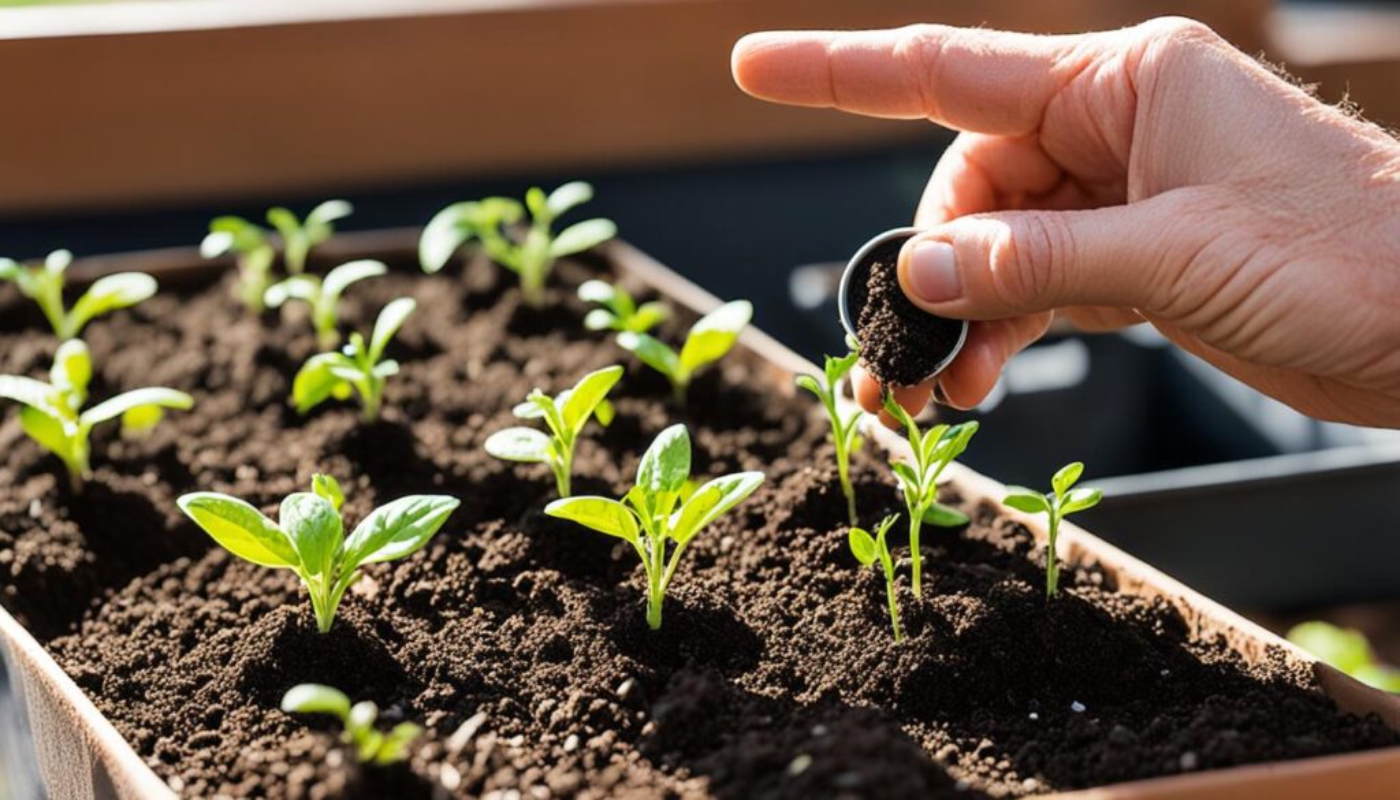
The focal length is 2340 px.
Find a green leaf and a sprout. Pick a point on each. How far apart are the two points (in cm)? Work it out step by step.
Green leaf: pixel (239, 528), depth ≈ 52.2 cm
Sprout: pixel (319, 534), depth ≈ 51.5 cm
Offset across the image ≈ 1.9 cm
Depth offset = 52.2 - 51.5 = 0.7 cm
Total distance = √(offset across the image² + depth offset²) = √(1.9² + 0.7²) = 2.0 cm
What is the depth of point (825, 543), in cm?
56.7
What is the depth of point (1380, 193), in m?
0.516
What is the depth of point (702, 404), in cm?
67.1
